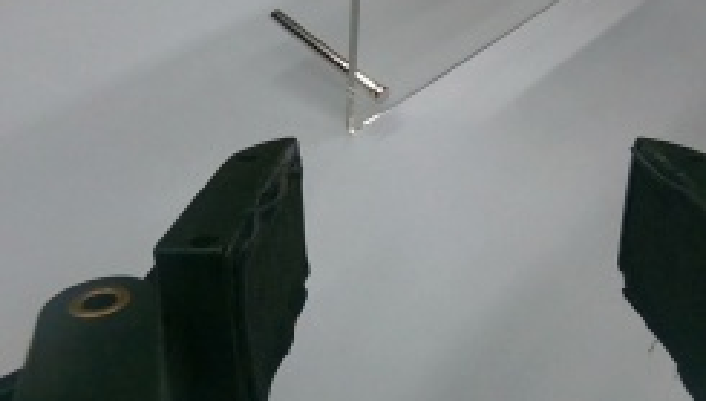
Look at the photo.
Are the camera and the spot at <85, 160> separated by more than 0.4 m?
no
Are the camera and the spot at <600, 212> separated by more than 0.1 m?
yes
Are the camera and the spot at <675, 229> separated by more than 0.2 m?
no
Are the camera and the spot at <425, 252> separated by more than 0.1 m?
yes
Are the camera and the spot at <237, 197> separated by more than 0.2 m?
no
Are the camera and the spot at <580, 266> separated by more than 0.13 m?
yes
